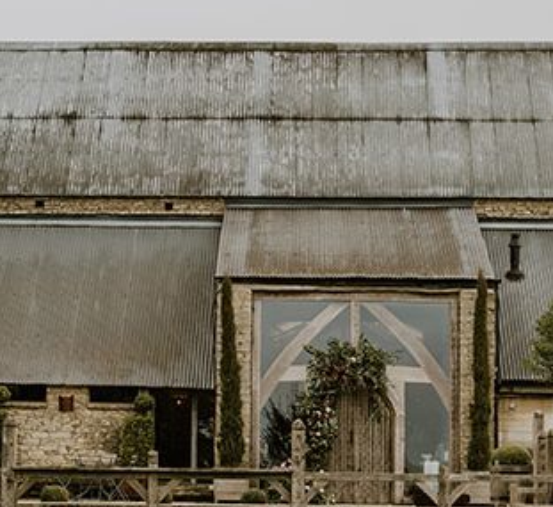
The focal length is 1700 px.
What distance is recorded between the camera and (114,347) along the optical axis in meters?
30.1

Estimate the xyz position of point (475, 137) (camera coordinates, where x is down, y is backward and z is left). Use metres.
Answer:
(-2.32, -34.04, -4.00)

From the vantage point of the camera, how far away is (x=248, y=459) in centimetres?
2842

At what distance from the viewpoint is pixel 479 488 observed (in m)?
27.8

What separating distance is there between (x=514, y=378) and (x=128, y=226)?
8533 mm

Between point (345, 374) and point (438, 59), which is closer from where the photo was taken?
point (345, 374)

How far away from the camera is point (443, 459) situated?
28.2 meters

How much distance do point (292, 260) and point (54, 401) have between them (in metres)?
4.77

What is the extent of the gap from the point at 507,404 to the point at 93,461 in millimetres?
7170

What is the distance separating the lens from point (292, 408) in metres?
28.5

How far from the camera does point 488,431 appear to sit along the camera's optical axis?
91.7ft

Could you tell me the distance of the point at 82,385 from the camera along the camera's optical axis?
29513 mm

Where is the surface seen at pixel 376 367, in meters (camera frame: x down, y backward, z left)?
(1.90, -28.34, -1.66)

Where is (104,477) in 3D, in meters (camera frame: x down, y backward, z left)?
(2.63, -20.18, 2.02)

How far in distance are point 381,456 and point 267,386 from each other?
7.32 feet

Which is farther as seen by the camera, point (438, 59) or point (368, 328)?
point (438, 59)

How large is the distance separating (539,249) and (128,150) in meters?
8.37

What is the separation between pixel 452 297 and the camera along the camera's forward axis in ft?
94.2

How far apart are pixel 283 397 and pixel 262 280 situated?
2000 millimetres

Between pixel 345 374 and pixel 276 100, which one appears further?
pixel 276 100

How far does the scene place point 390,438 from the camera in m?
28.5
